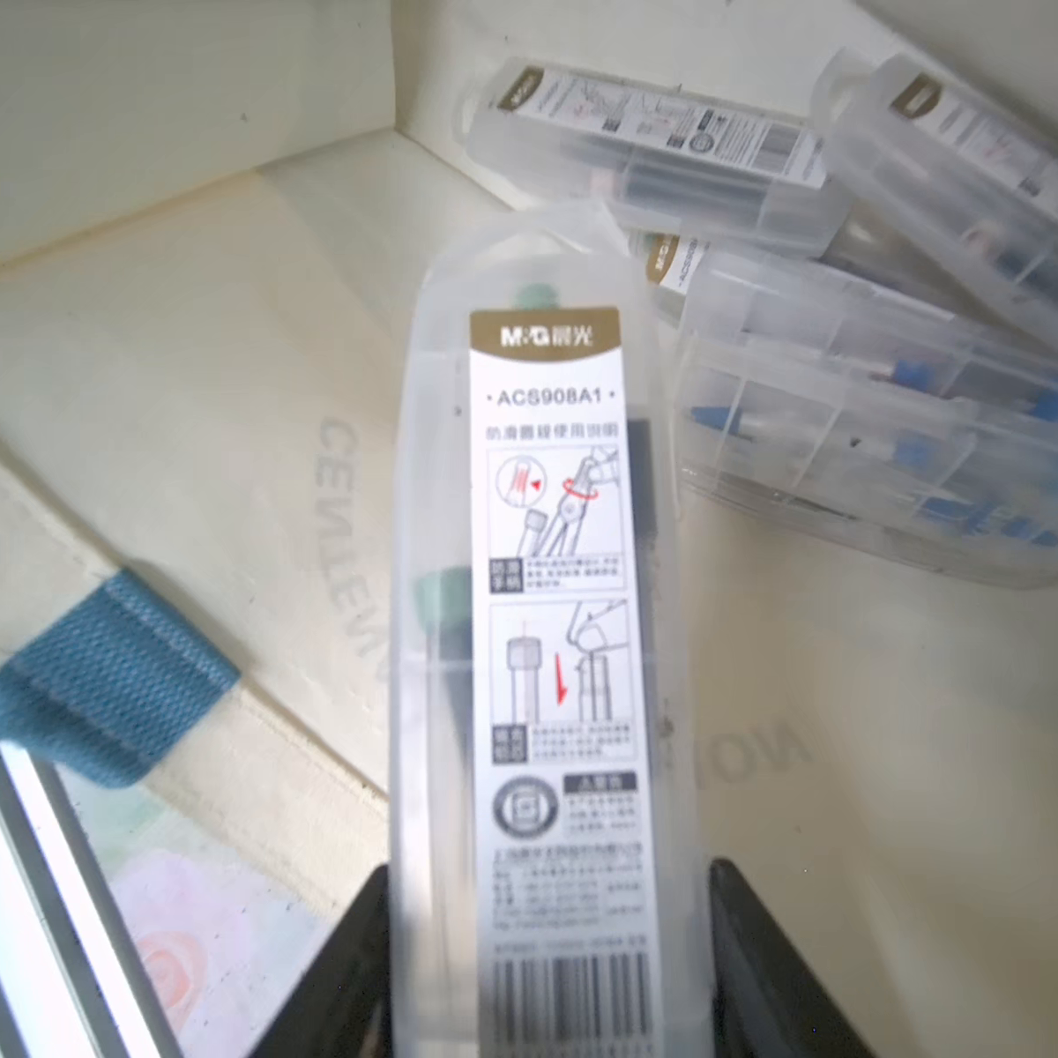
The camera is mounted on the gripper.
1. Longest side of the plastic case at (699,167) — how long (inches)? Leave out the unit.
5.2
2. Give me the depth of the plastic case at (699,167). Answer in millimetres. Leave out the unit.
195
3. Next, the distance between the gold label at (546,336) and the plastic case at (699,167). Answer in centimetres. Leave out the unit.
14.8
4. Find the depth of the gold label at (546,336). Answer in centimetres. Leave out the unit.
8.7
